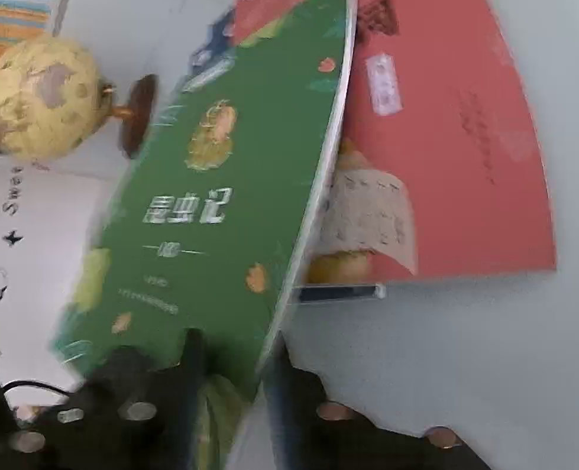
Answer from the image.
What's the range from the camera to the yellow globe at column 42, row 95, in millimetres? about 344 millimetres
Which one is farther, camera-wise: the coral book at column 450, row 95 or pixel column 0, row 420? pixel column 0, row 420
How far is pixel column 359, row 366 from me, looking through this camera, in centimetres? about 14.1 centimetres
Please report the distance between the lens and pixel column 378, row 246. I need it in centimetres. about 12.5 centimetres
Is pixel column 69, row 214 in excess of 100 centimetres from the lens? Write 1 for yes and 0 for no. 1
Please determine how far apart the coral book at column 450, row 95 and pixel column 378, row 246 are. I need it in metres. about 0.059 metres
